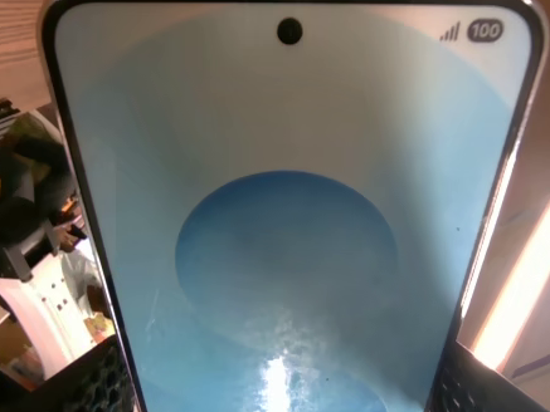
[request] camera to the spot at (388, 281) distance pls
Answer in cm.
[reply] 7.7
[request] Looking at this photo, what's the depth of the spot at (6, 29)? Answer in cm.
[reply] 39.0
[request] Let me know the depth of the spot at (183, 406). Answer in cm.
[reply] 9.2
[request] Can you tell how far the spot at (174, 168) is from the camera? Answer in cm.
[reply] 6.9
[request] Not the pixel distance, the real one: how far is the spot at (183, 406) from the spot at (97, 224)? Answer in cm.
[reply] 4.7
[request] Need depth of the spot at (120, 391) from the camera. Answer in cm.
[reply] 8.4
